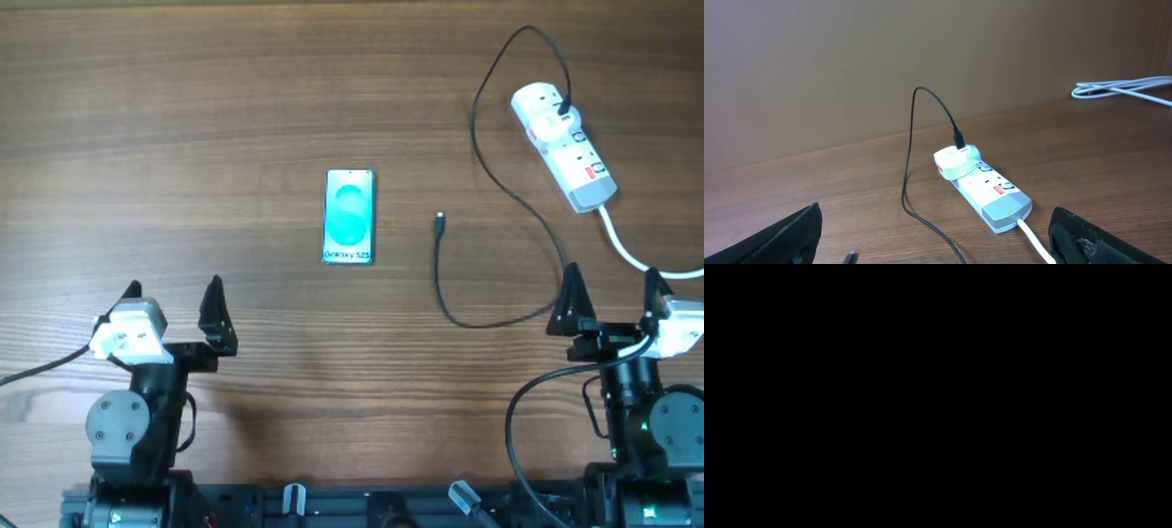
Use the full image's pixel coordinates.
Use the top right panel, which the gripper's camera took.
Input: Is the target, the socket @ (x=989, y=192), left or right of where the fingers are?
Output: Right.
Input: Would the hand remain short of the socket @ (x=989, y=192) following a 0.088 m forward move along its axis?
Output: Yes.
